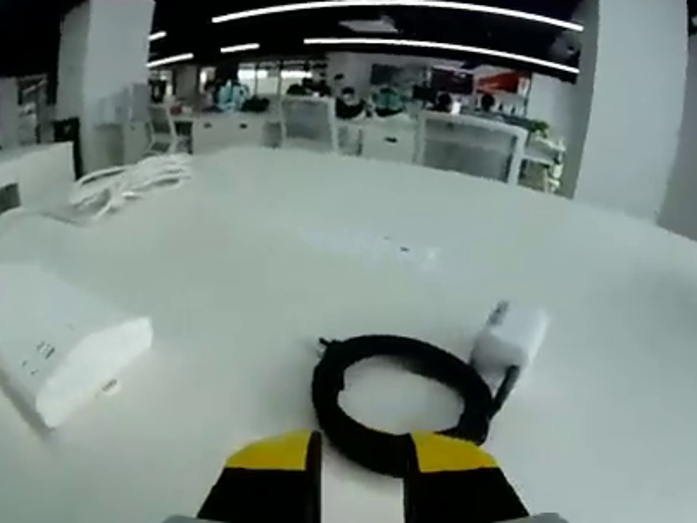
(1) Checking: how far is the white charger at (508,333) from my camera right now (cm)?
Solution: ~18.0 centimeters
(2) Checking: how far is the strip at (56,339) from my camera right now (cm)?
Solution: ~14.5 centimeters
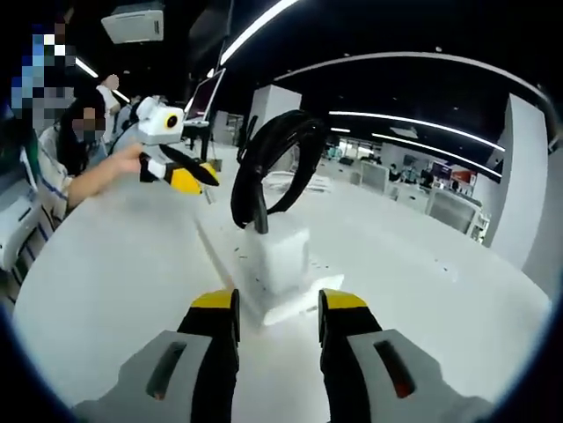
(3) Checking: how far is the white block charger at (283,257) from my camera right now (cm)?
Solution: ~11.1 centimeters
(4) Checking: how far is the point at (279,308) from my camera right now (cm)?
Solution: ~12.1 centimeters
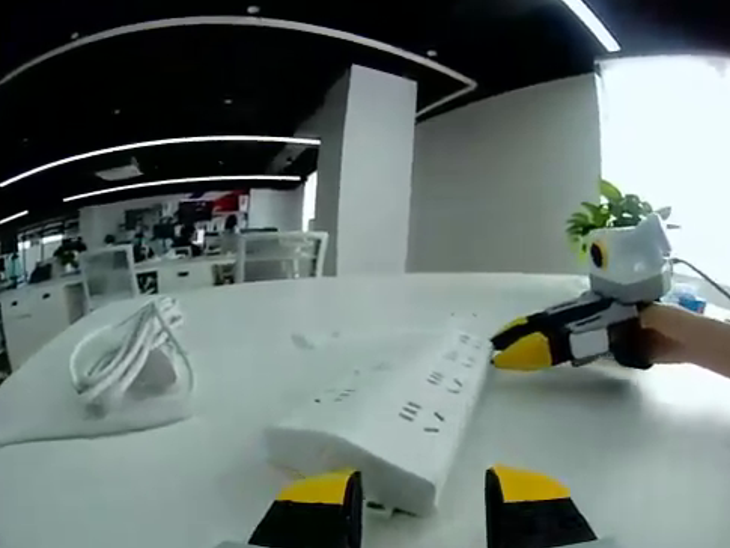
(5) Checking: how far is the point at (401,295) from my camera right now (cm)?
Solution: ~63.7 centimeters
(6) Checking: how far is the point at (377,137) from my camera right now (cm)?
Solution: ~276.7 centimeters
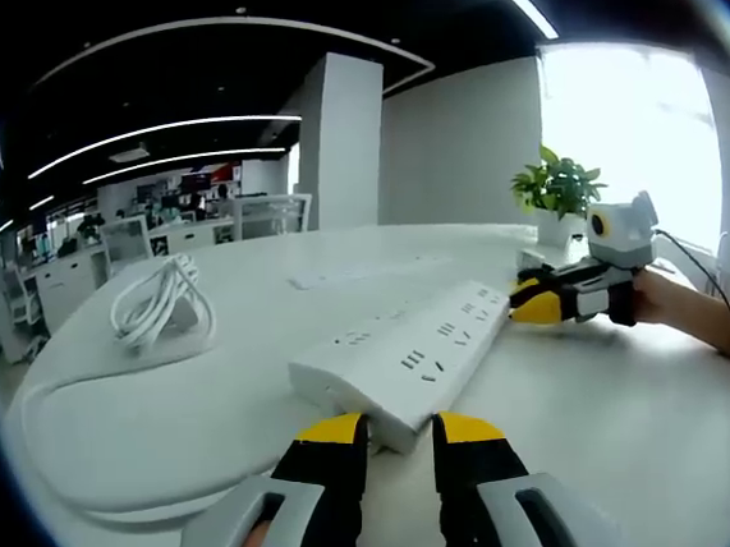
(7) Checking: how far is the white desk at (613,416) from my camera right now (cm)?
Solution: ~10.3 centimeters
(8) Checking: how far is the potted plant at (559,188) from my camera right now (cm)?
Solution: ~71.1 centimeters
